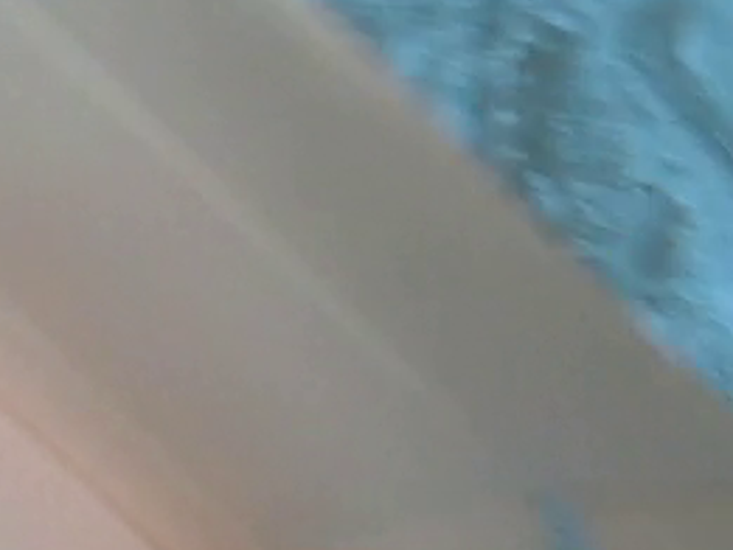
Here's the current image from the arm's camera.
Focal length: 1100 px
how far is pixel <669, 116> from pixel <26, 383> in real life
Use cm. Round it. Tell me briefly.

The distance of pixel <26, 383> from pixel <669, 116> is about 24 centimeters.

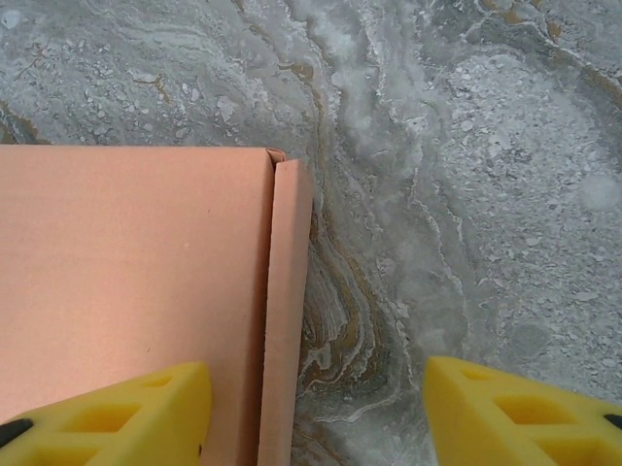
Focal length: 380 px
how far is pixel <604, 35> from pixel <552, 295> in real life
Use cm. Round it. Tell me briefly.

The distance of pixel <552, 295> from pixel <604, 35> is about 9 centimeters.

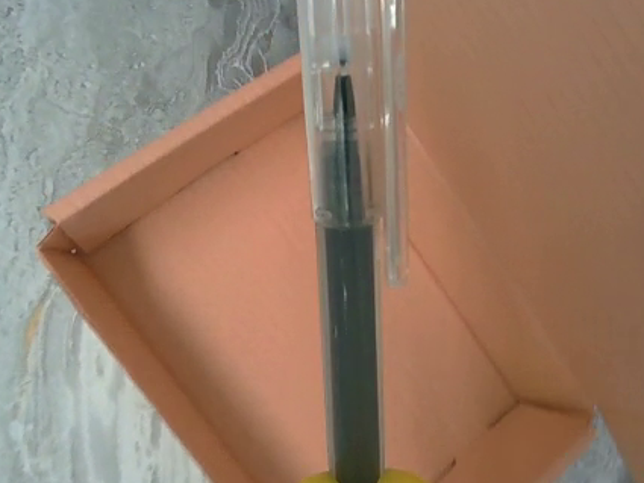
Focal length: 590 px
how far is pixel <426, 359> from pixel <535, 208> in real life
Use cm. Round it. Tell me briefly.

The distance of pixel <535, 208> from pixel <426, 359> is about 9 centimeters.

